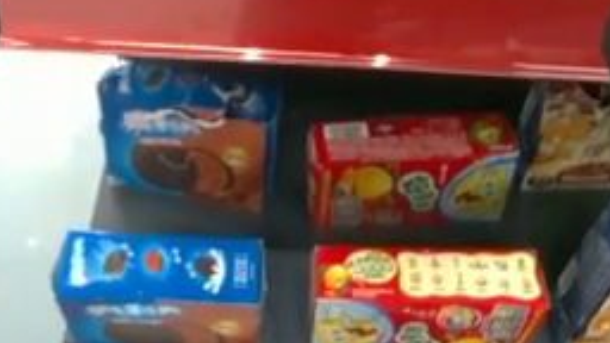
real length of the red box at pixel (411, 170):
15 centimeters
